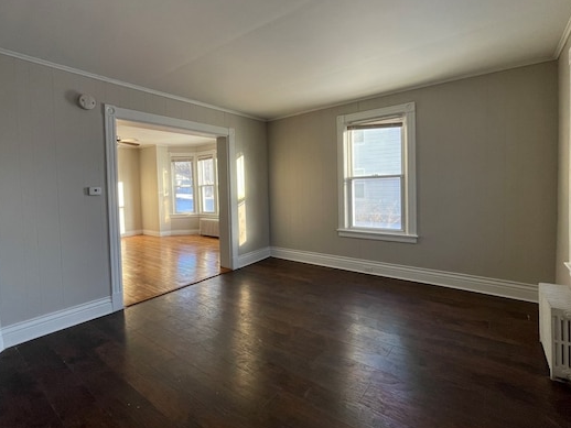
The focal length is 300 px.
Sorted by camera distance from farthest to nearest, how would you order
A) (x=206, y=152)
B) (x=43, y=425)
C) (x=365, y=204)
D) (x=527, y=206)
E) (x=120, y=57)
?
(x=206, y=152) → (x=365, y=204) → (x=527, y=206) → (x=120, y=57) → (x=43, y=425)

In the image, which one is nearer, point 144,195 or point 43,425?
point 43,425

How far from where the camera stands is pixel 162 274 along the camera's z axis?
4.45 m

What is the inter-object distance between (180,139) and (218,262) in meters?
3.46

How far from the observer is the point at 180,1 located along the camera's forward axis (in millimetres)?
1759

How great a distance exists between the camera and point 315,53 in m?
2.64

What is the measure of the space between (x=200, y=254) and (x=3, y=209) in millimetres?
3611

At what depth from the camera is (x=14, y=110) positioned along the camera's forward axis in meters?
2.31

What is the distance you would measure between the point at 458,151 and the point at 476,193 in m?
0.52

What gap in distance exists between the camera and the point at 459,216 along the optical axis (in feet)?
12.2

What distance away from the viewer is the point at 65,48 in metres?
2.26

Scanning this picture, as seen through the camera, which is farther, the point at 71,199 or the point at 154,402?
the point at 71,199

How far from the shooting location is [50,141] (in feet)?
8.37

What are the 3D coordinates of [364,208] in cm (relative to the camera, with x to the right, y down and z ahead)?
(111, -9, 447)

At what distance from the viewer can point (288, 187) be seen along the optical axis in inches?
202

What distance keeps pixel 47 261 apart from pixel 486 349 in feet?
12.3

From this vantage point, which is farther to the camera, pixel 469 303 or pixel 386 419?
pixel 469 303

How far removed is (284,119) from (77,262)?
3.64 metres

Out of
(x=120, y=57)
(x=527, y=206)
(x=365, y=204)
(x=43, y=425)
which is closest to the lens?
(x=43, y=425)

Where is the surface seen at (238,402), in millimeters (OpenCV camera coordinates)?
(-292, 1125, 1860)

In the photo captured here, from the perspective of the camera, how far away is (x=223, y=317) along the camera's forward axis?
9.85 feet

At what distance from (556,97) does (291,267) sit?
3.60m

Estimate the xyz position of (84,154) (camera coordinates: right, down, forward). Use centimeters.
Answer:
(-201, -60, 280)
